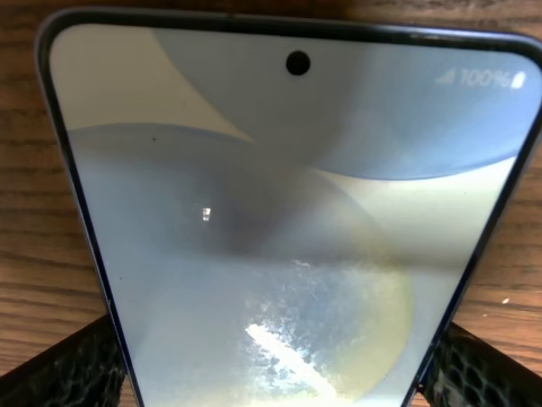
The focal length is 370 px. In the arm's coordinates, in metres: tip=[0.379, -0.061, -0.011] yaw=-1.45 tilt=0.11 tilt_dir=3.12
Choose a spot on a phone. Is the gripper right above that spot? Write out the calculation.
Phone: pixel (296, 152)
Spot straight below the gripper: (277, 334)
Error right in the image ≈ 0.003 m
Error up in the image ≈ 0.056 m
Image right, in the arm's axes = (cos(yaw), sin(yaw)) = (cos(-1.45), sin(-1.45)) = (0.121, -0.993)
Image up, in the arm's axes = (-sin(yaw), cos(yaw)) = (0.993, 0.121)
Move = error right × image right + error up × image up = 0.003 × (0.121, -0.993) + 0.056 × (0.993, 0.121) = (0.056, 0.004) m
New position = tip + move = (0.379, -0.061) + (0.056, 0.004) = (0.435, -0.057) m
Length of the move = √(0.056² + 0.004²) = 0.056 m
Lined up (within 0.02 m)? 0.056 ≥ 0.02, so no
